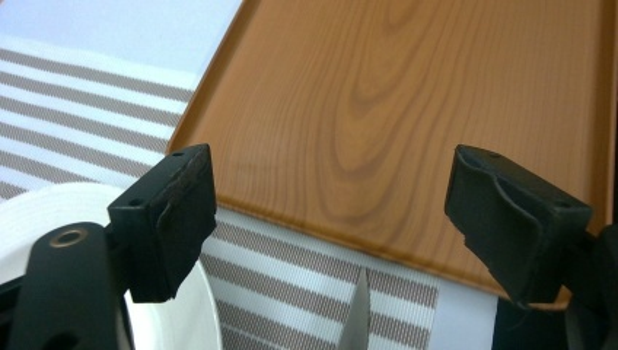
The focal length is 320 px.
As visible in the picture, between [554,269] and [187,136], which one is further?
[187,136]

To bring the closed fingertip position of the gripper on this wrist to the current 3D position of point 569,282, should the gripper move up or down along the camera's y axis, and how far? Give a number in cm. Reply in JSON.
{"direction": "down", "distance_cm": 2.1}

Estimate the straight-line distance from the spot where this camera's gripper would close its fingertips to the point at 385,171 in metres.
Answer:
0.103

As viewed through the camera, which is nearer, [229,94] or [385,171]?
[385,171]

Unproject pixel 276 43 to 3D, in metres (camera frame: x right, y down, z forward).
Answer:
(-0.027, -0.107, 0.256)

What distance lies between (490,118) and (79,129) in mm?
311

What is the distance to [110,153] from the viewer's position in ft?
0.796

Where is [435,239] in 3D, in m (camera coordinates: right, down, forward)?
(0.074, 0.038, 0.186)

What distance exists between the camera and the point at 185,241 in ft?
0.275

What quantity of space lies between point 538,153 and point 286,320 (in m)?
0.185

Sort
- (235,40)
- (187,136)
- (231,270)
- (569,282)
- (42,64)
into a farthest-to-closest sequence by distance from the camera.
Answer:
(42,64), (235,40), (187,136), (231,270), (569,282)

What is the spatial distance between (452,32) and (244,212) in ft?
0.664

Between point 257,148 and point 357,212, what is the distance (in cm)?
8.3

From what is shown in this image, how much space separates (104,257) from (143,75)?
25.0 centimetres

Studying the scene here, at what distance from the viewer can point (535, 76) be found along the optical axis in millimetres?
215

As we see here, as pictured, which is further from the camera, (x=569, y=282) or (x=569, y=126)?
(x=569, y=126)

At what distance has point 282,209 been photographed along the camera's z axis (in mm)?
205

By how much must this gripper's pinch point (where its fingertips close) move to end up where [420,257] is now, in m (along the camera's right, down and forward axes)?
(0.055, 0.046, 0.072)

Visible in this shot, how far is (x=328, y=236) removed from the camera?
189 mm

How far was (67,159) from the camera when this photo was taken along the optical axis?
24.6 centimetres

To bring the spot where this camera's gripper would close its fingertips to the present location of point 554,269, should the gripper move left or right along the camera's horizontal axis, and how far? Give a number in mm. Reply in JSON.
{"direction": "right", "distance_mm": 45}

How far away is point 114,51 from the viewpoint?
0.283 meters

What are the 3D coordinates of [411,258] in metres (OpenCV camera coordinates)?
(0.060, 0.049, 0.184)

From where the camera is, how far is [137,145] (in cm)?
24.2

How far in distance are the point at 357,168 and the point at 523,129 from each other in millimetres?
110

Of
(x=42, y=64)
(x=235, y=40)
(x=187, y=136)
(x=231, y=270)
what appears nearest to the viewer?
(x=231, y=270)

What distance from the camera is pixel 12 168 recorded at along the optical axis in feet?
0.822
